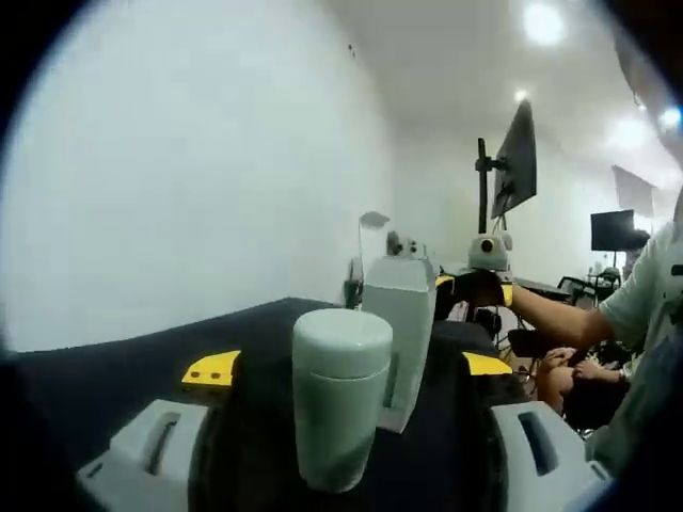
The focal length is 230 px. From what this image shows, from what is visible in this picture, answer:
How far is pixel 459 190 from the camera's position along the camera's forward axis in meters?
2.101

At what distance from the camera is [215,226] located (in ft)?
1.645

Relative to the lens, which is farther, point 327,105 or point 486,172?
point 327,105

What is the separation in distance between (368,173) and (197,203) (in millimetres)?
1287

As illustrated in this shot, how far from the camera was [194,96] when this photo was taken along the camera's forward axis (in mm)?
345

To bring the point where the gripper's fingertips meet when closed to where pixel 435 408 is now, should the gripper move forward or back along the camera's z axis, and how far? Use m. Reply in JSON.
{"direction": "forward", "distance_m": 0.110}

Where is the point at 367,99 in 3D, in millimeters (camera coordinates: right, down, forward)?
(163, -1199, 1410)

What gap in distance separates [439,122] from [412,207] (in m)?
1.093

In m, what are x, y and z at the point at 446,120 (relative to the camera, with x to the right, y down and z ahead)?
(1.145, -1.563, 2.037)

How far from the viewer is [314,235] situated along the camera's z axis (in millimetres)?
961

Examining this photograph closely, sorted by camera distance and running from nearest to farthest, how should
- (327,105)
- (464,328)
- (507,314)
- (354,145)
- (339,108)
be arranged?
(464,328)
(327,105)
(339,108)
(354,145)
(507,314)

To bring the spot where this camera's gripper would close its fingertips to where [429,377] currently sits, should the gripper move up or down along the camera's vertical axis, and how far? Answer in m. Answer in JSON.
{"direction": "down", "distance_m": 0.149}

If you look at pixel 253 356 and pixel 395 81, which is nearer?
pixel 253 356

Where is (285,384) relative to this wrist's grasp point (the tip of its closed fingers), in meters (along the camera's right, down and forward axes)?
(-0.086, 0.136, 0.159)

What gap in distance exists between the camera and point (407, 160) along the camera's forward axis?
7.479 ft

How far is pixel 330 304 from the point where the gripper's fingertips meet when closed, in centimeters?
65.6

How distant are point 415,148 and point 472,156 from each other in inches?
25.56

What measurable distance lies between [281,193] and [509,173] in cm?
84.6

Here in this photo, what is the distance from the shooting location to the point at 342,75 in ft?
3.325

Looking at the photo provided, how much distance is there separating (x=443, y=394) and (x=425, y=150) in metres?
2.481

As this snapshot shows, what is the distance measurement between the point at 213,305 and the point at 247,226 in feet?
0.803

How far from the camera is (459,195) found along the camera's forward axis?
210.7 cm

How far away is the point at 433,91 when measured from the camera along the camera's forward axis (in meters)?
1.593

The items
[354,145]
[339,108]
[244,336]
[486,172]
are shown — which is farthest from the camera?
[354,145]

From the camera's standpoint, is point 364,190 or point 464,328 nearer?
point 464,328

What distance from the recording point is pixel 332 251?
3.715ft

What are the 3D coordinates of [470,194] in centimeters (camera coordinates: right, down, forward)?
(130.9, -65.9, 206.1)
